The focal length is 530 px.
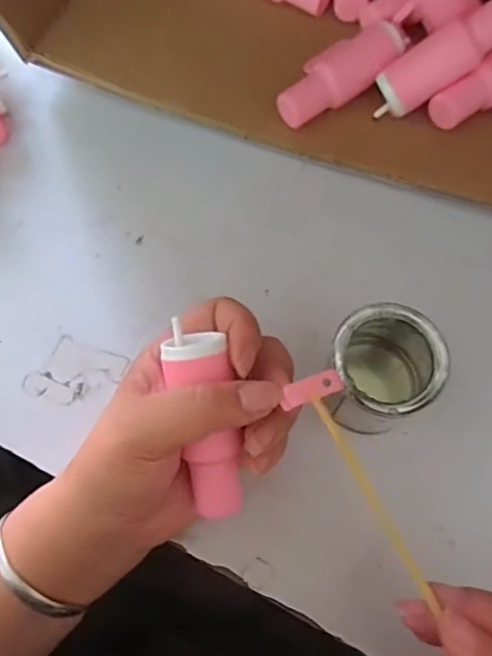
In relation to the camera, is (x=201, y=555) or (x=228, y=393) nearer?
(x=228, y=393)

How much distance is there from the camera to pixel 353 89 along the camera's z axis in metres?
0.32

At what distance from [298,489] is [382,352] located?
0.285 feet

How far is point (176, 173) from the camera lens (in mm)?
337

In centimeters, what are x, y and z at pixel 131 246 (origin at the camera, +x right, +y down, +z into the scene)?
(-7.1, -5.0, 32.7)

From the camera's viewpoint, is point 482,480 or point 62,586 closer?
point 62,586

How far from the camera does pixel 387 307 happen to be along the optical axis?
24.8cm

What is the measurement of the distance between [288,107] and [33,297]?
0.19m

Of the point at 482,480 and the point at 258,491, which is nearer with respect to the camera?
the point at 258,491

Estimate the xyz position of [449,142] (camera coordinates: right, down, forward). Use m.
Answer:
(0.125, -0.114, 0.325)

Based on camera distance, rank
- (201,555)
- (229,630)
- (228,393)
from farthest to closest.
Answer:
(229,630) > (201,555) > (228,393)

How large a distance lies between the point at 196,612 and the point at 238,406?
21.7 cm

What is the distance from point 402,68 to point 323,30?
0.395 feet

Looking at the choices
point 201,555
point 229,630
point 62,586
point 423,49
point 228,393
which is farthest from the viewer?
point 229,630

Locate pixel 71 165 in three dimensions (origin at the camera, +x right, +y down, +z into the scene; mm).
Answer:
(-113, -106, 343)

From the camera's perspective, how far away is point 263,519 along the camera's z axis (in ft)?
0.91

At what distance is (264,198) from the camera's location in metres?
0.33

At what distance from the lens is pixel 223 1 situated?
0.39m

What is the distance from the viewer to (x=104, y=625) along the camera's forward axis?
1.118 feet

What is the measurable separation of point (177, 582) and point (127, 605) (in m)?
0.04

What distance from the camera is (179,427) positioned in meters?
0.21

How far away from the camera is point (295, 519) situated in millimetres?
277

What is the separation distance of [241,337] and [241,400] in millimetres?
29
